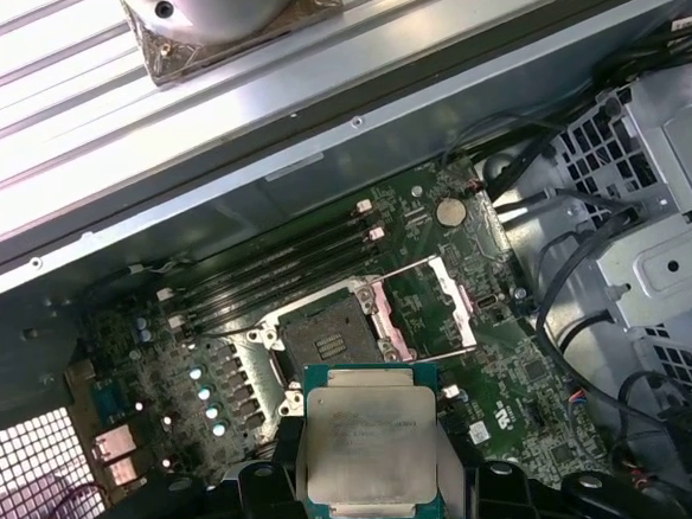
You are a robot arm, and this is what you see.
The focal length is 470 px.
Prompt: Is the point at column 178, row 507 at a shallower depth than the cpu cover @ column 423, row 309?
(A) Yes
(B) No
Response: A

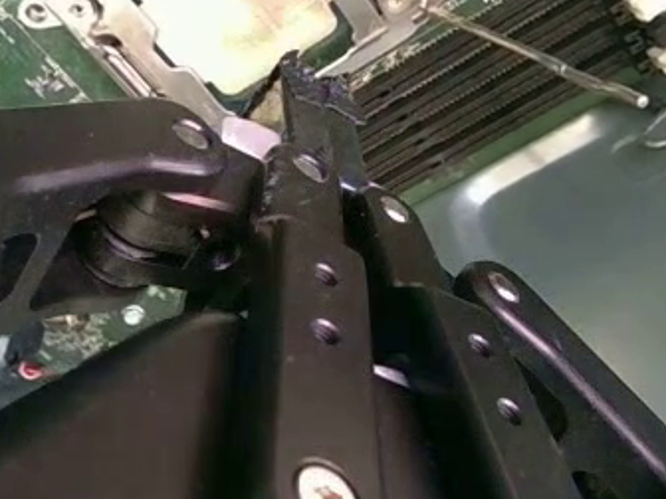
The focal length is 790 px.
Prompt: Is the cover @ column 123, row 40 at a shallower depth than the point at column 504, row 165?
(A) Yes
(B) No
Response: A

